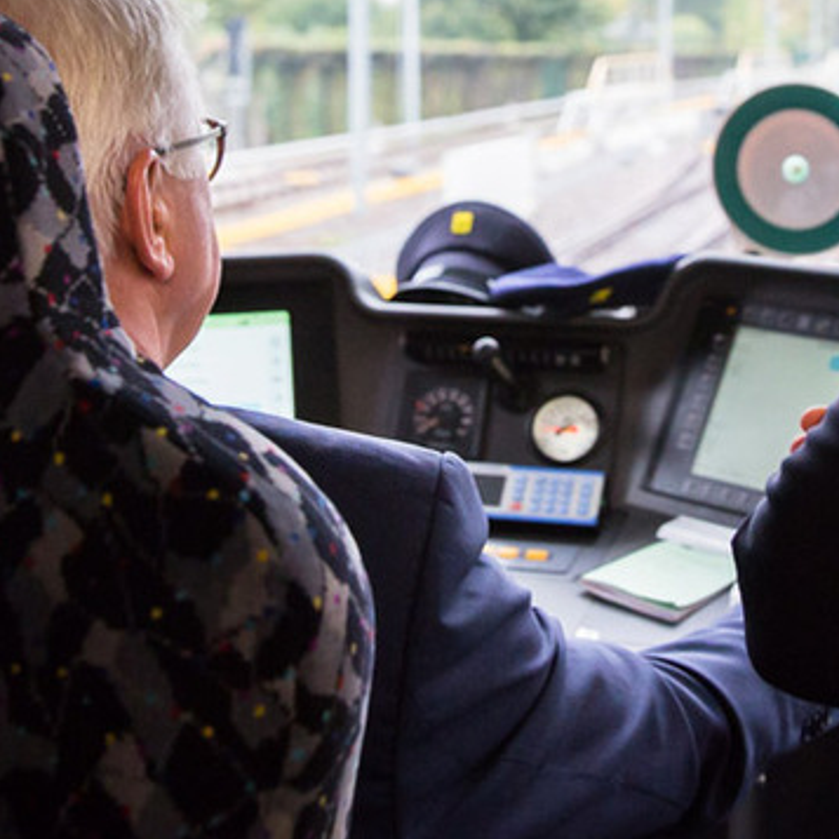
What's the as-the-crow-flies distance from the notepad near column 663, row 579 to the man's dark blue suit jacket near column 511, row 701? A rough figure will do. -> 0.5 m
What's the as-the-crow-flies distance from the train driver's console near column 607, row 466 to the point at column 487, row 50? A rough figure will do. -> 0.9 m
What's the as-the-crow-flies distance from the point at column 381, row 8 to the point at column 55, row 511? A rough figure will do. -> 1.9 m
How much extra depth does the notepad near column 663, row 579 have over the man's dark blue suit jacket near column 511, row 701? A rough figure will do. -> 0.5 m
